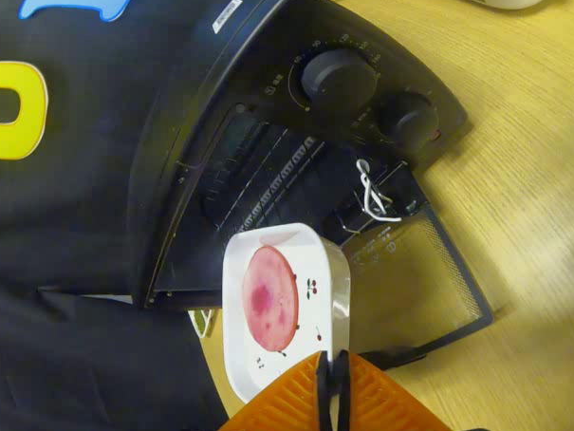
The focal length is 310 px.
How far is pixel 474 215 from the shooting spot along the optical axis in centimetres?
20.4

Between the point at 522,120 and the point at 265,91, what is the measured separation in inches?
7.72

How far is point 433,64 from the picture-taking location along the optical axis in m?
0.248

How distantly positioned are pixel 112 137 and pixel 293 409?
0.679 metres

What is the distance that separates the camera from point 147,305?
28.5 cm

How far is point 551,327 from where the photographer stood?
13.2 centimetres

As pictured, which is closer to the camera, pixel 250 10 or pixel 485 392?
pixel 250 10

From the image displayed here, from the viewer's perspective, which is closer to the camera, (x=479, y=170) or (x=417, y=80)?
(x=417, y=80)

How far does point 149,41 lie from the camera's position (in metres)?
0.441

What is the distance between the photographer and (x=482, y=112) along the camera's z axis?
0.205m

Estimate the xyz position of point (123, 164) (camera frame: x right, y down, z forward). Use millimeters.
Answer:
(-386, -136, 630)

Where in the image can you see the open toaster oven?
[259,129]

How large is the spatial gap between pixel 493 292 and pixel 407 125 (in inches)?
5.88

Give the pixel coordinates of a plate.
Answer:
(286, 311)

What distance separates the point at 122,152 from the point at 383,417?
71.2 cm

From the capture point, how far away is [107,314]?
24.85 inches

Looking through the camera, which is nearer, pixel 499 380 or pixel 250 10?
pixel 250 10

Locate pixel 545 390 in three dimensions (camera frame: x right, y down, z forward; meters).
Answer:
(0.171, 0.141, 0.116)

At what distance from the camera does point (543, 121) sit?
0.160 m
